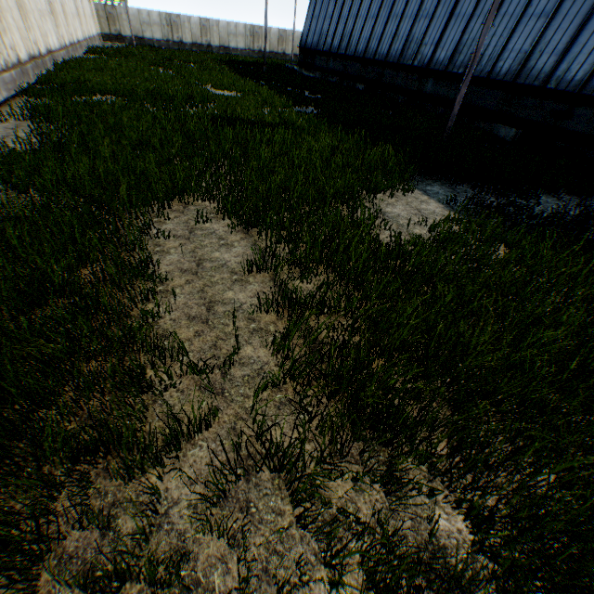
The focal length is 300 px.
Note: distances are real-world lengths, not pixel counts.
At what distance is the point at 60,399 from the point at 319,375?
225 centimetres

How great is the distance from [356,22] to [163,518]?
103 ft

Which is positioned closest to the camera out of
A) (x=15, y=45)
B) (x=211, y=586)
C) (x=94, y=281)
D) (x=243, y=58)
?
(x=211, y=586)

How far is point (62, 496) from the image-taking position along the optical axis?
2170 mm

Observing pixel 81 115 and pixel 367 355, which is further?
pixel 81 115

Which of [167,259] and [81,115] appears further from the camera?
[81,115]

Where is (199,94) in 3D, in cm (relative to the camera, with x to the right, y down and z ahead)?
(-472, -978, 1433)

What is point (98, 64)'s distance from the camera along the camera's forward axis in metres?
18.6

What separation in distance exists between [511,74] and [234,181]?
15058 millimetres

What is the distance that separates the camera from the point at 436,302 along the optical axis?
379 centimetres

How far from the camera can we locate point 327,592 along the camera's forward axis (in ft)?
6.31

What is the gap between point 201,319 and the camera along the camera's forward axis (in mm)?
3619

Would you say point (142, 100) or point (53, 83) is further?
point (53, 83)

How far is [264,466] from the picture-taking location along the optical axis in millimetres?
2451

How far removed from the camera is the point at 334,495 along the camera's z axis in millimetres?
2344

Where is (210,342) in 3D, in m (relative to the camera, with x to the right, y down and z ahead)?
(-0.98, 0.52, 3.36)

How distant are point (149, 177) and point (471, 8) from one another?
19.1 m

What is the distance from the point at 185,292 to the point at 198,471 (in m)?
2.26

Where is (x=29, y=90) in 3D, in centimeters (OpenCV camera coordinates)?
(-1061, -818, 1177)

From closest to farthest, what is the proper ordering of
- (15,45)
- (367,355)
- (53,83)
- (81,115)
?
(367,355)
(81,115)
(15,45)
(53,83)

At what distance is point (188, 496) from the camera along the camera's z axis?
2246mm

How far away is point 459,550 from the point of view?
2.15 metres

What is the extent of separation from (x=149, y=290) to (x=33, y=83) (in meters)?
16.1
